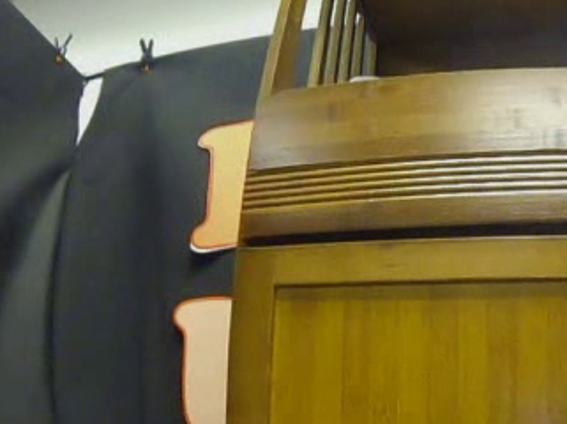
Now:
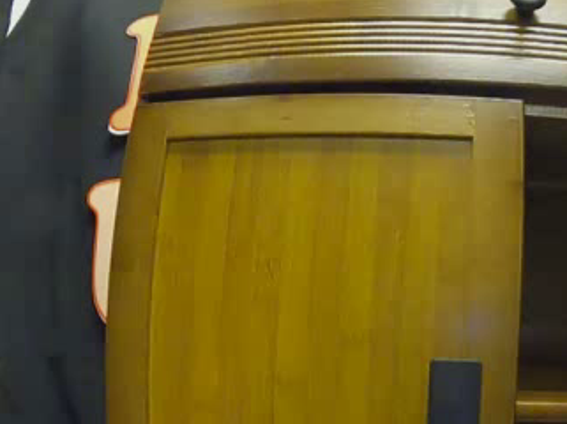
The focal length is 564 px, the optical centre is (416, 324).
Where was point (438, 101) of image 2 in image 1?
[538, 242]
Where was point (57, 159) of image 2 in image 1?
[139, 274]
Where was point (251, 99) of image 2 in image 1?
[356, 245]
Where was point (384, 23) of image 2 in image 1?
[476, 160]
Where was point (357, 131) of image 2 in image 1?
[462, 276]
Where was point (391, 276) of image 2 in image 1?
[505, 418]
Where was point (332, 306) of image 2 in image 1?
out of view
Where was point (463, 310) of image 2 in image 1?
out of view
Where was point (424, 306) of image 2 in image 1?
out of view
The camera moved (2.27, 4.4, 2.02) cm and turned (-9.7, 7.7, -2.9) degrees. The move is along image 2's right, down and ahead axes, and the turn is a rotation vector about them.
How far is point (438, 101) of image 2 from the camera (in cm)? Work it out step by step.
Match in image 1: (538, 242)
Lens distortion: too large to triangulate
Depth by eye ≈ 35.0 cm
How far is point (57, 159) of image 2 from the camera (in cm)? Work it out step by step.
Match in image 1: (139, 274)
Lens distortion: too large to triangulate
Depth by eye ≈ 88.9 cm
